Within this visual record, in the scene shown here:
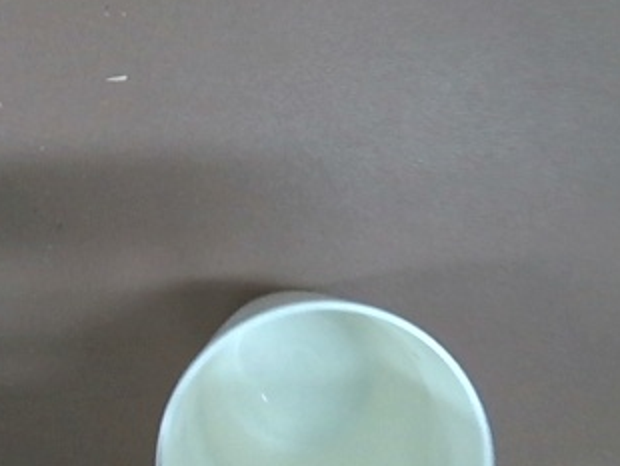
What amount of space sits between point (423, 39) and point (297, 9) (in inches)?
1.64

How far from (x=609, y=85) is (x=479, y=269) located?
73mm

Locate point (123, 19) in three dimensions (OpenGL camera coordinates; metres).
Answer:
(-0.060, 0.068, -0.241)

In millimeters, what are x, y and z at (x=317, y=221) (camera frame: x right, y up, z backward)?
(2, 4, -253)

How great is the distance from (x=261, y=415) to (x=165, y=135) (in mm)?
96

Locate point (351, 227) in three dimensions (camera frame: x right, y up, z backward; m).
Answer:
(0.013, 0.002, -0.254)

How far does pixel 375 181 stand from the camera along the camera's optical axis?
25.4cm

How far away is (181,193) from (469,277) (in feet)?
0.321

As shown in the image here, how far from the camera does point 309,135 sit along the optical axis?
9.84 inches

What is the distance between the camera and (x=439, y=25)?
0.252 meters

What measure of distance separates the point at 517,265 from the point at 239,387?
0.099m

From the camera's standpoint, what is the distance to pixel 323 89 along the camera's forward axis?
249 mm

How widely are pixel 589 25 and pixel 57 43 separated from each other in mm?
171

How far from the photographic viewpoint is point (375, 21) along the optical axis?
0.819 feet

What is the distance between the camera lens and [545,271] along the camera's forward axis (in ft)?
0.859

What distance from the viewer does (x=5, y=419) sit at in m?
0.246

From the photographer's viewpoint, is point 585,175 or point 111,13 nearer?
point 111,13

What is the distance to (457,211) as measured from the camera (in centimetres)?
25.7

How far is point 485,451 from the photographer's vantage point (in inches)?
7.20
